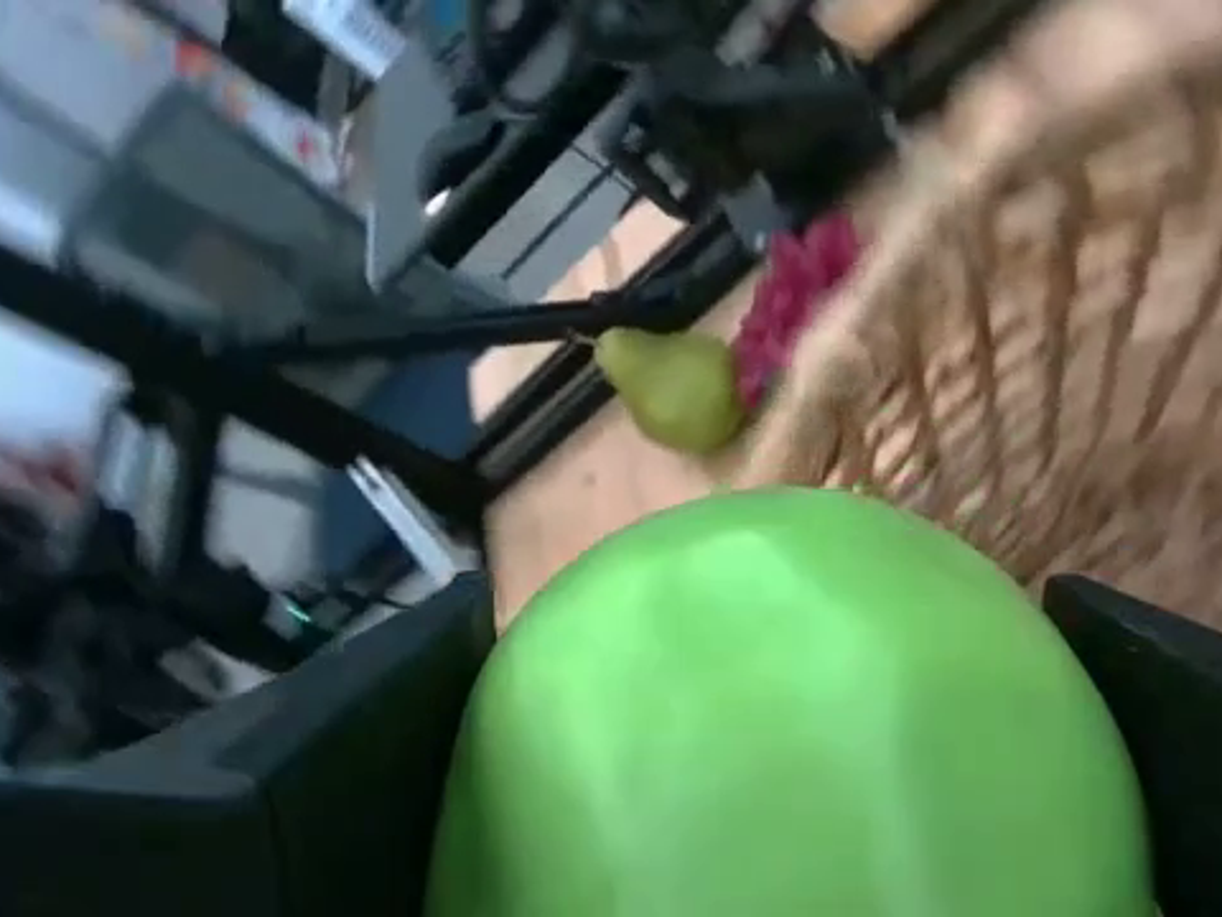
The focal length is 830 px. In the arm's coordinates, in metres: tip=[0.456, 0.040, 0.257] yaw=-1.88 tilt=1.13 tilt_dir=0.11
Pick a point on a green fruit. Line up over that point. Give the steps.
Green fruit: at (785, 701)
Where the gripper would land: (782, 604)
Error right in the picture ≈ 0.017 m
Error up in the picture ≈ -0.024 m
Picture right, in the arm's axes = (cos(yaw), sin(yaw)) = (cos(-1.88), sin(-1.88)) = (-0.304, -0.953)
Picture up, in the arm's axes = (-sin(yaw), cos(yaw)) = (0.953, -0.304)
Move = error right × picture right + error up × picture up = 0.017 × (-0.304, -0.953) + (-0.024) × (0.953, -0.304) = (-0.028, -0.009) m
Target = tip + move = (0.456, 0.040) + (-0.028, -0.009) = (0.428, 0.031) m
Length of the move = √((-0.028)² + (-0.009)²) = 0.029 m
Lined up to begin with (within 0.02 m)? 0.029 ≥ 0.02, so no
